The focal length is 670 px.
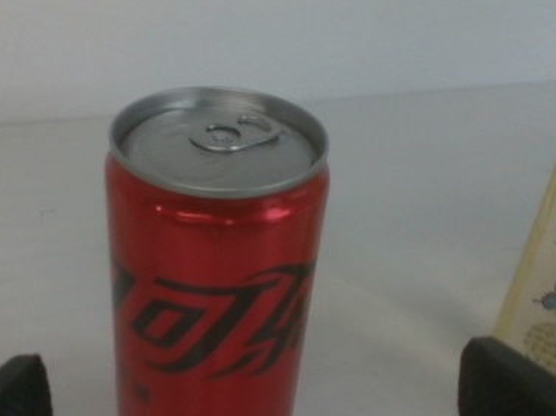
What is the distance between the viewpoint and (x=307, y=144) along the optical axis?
0.185m

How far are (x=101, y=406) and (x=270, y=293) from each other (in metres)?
0.140

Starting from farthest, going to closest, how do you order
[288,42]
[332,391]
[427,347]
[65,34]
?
[288,42]
[65,34]
[427,347]
[332,391]

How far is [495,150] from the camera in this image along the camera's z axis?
1.699ft

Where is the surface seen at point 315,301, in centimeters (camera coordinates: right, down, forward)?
(1.9, 4.8, 34.8)

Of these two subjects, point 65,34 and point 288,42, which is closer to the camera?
point 65,34

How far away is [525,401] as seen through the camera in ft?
0.315

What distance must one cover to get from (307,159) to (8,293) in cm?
21.3

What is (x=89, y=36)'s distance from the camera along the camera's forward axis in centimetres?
47.0

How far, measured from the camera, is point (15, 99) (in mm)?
477

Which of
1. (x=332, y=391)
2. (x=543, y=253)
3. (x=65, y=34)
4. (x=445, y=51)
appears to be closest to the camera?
(x=543, y=253)

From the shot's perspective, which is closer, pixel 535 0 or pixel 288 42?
pixel 288 42

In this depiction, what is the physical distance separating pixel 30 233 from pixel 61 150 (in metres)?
0.101

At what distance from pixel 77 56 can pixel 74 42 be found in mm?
11

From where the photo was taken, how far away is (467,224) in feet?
1.398

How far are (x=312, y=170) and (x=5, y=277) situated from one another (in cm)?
22.4

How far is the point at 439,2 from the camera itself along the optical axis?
0.554m

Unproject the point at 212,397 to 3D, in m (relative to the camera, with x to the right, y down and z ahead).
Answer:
(-0.018, 0.053, 0.185)

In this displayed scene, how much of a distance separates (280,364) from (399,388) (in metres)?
0.126

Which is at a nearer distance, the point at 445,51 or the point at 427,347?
the point at 427,347

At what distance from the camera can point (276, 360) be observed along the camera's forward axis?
7.52 inches

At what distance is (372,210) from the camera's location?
16.85 inches

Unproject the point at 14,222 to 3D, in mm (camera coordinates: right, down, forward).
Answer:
(-151, 8, 376)
